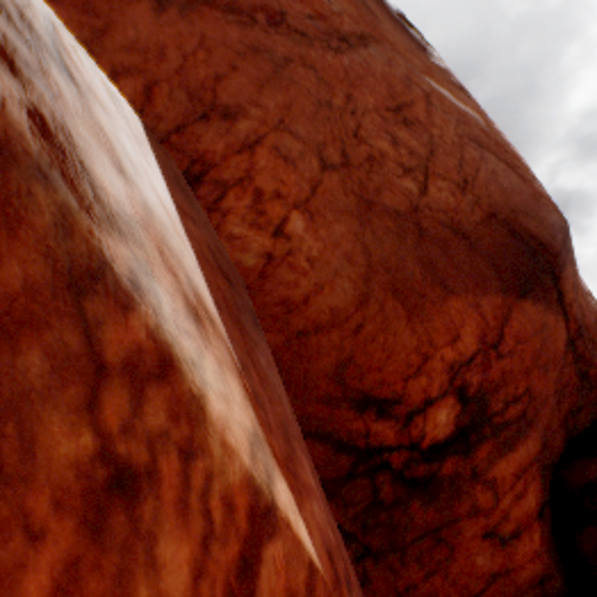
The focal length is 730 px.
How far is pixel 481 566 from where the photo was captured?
30.2ft

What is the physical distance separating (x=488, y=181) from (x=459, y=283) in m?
2.24

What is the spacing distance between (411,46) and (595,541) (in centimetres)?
851

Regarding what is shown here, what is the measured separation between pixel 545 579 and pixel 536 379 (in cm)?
264

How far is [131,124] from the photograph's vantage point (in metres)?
4.01

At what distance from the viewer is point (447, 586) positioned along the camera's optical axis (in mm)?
9141

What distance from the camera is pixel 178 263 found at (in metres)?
3.43

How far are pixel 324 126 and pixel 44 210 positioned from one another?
7.33m

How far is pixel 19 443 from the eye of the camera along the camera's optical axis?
69.0 inches

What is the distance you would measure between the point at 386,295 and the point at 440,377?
1.22 meters

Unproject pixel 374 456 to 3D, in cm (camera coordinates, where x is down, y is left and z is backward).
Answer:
(187, -92, -862)

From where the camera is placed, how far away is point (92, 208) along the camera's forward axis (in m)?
2.34

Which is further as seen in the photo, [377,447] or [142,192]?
[377,447]

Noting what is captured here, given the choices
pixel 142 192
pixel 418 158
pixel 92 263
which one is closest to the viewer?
pixel 92 263

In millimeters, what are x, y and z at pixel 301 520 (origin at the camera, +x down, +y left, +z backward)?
(1041, -23, -3433)

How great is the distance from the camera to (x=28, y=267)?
1920 mm

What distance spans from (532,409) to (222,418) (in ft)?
25.7

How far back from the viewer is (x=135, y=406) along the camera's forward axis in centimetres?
223

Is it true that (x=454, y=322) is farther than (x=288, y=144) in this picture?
Yes

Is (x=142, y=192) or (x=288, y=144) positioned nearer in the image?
(x=142, y=192)

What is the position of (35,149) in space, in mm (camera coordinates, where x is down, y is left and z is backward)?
(-416, 726, -2057)

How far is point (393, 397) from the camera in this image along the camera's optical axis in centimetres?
836

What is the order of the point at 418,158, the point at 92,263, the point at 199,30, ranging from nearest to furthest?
the point at 92,263, the point at 199,30, the point at 418,158
